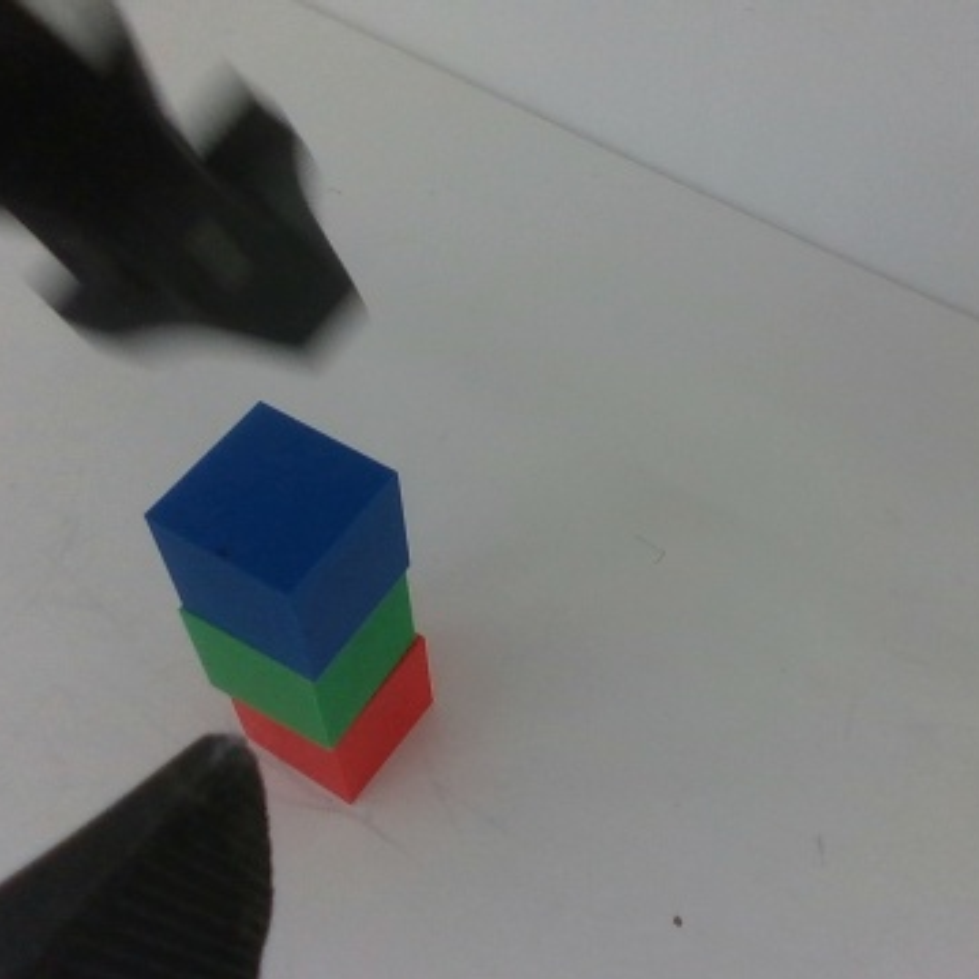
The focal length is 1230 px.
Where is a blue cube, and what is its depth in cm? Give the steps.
Location: (282, 516)
Edge pixels: (184, 481), (383, 593)
Size in pixels = √((383 − 184)² + (593 − 481)²) = 228 px
Physical size ≈ 6.9 cm
Depth = focal length × physical size / size in pixels = 1230 × 6.9 / 228 = 37.2 cm
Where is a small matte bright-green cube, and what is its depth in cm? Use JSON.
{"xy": [312, 704], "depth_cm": 38.8}
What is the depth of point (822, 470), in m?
0.555
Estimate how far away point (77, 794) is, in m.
0.449
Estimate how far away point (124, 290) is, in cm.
22.0
